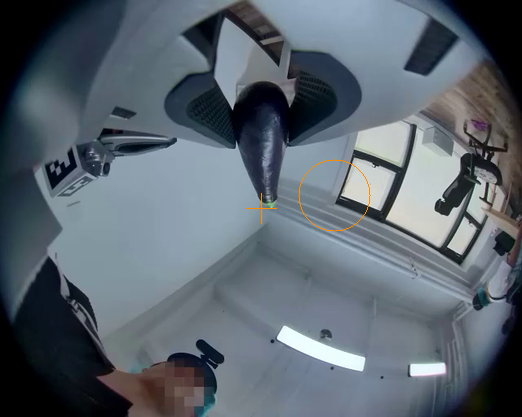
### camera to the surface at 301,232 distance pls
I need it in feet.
7

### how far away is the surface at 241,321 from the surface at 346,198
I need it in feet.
9

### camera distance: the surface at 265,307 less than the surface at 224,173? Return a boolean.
False

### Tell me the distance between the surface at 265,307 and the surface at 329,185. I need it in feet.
8

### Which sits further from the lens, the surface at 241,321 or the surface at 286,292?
surface at 286,292

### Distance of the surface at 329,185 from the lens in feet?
6

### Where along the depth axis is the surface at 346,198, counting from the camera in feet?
6

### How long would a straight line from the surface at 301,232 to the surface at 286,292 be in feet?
4

